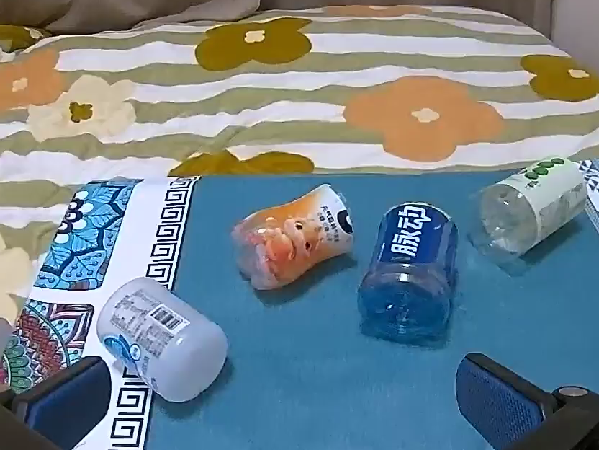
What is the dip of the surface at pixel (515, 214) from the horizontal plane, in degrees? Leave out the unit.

82

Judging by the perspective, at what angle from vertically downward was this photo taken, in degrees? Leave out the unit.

48

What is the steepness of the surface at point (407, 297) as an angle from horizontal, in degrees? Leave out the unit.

84

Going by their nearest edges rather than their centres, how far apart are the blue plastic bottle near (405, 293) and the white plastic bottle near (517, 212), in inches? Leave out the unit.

2.3

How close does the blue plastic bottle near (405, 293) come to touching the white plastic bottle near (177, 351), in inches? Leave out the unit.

3.7

